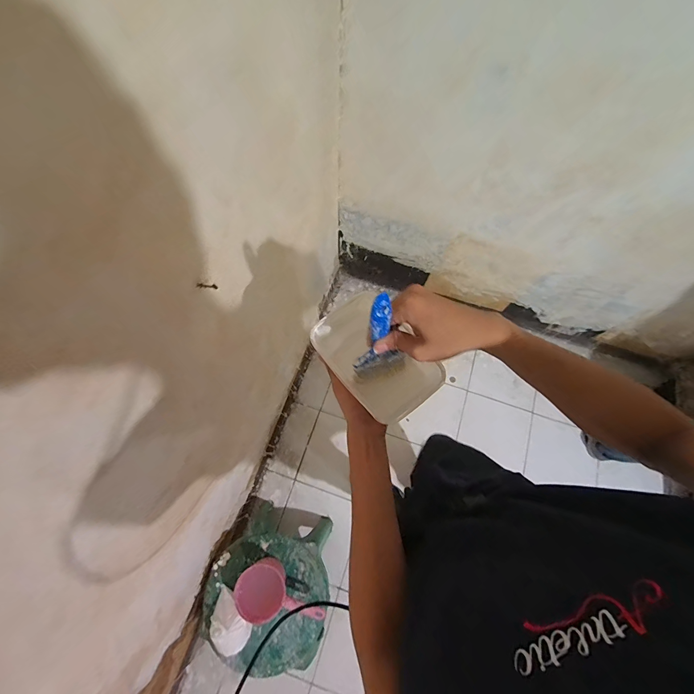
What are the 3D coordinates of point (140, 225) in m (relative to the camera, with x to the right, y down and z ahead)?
(-0.228, -0.135, 0.368)

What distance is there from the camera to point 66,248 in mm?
287

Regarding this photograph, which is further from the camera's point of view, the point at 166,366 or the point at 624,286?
the point at 624,286

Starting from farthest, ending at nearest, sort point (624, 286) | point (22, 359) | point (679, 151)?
point (624, 286) → point (679, 151) → point (22, 359)

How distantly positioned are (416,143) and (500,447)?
1.208 meters

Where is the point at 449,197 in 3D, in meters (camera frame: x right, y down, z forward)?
(0.329, -0.479, 1.068)

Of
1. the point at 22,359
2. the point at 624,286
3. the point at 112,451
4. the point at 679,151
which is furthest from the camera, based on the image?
the point at 624,286

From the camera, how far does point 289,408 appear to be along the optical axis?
1468 mm

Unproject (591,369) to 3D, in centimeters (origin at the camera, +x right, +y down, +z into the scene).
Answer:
(27.2, 2.5, 37.1)

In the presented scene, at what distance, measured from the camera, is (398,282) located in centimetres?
164.1

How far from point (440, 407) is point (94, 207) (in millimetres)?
1424

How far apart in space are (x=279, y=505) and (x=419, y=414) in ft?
2.321

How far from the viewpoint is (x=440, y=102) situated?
84.0 cm

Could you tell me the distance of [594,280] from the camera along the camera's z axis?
1.171m

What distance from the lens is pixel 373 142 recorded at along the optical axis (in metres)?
0.958

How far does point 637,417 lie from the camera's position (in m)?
0.359

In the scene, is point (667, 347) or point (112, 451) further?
point (667, 347)

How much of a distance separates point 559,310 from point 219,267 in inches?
54.57

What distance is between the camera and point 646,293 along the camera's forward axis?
114.8cm

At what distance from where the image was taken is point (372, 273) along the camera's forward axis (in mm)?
1684

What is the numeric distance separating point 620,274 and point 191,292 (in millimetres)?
1323

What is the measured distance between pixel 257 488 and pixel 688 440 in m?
1.345

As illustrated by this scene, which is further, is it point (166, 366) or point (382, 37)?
point (382, 37)
